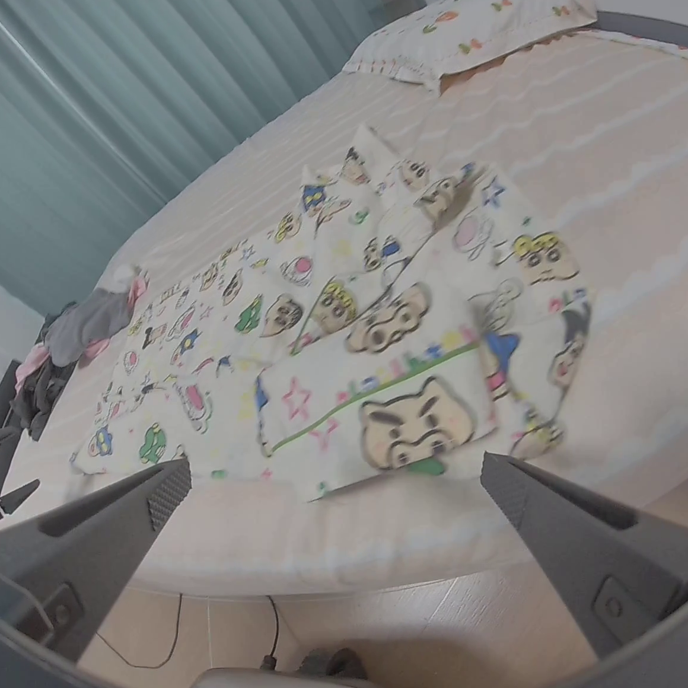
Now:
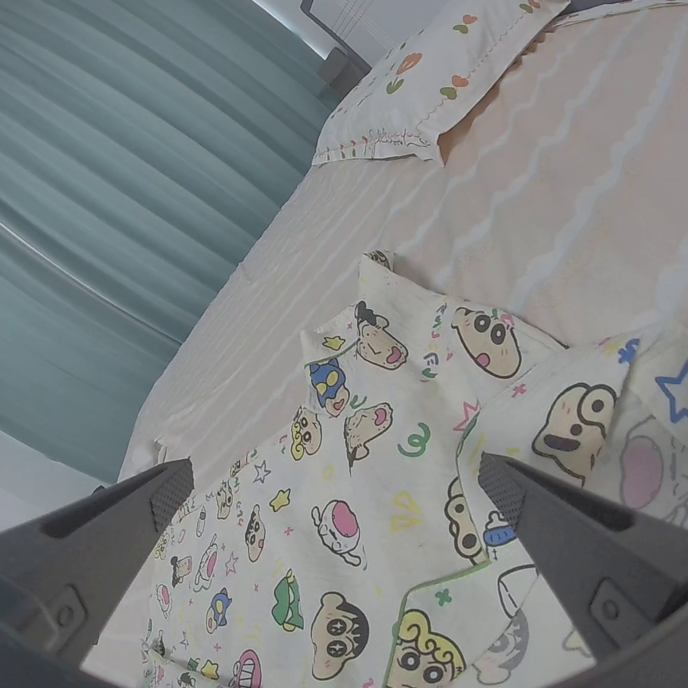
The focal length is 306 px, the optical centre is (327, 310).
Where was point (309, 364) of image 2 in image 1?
[304, 186]
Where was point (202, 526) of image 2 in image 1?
[183, 299]
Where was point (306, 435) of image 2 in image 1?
[289, 227]
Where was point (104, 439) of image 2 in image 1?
[69, 282]
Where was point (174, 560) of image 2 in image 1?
[149, 330]
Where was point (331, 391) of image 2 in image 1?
[314, 202]
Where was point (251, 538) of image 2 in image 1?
[228, 292]
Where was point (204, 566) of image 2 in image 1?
[179, 323]
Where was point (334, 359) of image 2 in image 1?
[322, 186]
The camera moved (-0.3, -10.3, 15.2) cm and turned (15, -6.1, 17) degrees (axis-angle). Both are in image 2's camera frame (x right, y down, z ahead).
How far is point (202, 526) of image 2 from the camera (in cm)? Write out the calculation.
Same point in image 1: (183, 299)
Lens distortion: too large to triangulate
Estimated depth ~ 31.7 cm
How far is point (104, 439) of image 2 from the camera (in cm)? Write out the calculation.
Same point in image 1: (69, 282)
Lens distortion: too large to triangulate
Estimated depth ~ 179.6 cm
